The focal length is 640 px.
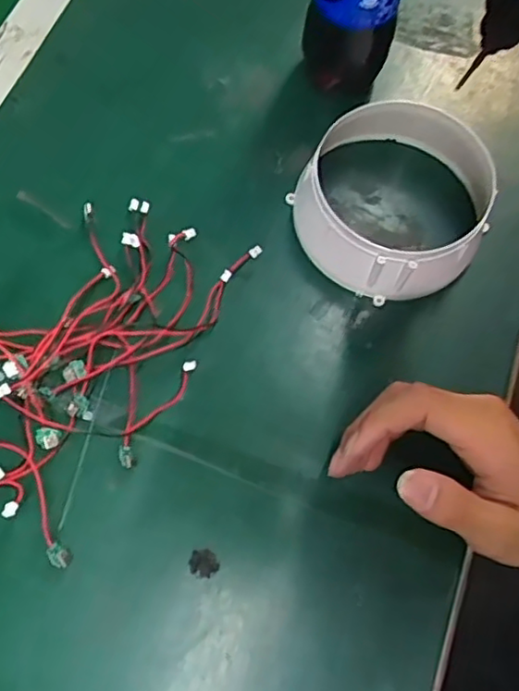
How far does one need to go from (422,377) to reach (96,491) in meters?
0.212

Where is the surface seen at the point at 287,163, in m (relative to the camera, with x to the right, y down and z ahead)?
(0.020, -0.132, 0.458)

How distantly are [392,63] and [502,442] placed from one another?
0.299 metres

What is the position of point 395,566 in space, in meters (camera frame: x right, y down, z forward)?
(0.075, 0.121, 0.363)

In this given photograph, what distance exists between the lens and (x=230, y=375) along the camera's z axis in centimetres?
40.8

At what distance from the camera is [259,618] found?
14.10 inches

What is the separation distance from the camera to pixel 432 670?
352 millimetres

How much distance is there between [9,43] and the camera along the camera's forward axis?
1.585 ft

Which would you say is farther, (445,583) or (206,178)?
(206,178)

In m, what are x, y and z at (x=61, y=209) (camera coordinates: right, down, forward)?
(-0.137, -0.094, 0.435)

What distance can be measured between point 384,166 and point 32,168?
25.1 cm

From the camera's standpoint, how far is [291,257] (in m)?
0.434

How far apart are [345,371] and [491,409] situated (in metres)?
0.106

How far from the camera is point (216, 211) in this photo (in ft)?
1.432

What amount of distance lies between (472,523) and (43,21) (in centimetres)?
46.8

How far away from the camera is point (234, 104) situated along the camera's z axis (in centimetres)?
47.7

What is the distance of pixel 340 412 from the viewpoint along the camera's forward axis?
0.403 metres

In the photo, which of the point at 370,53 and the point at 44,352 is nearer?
the point at 44,352

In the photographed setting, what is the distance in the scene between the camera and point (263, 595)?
14.22 inches

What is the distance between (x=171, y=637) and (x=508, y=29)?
0.343 meters
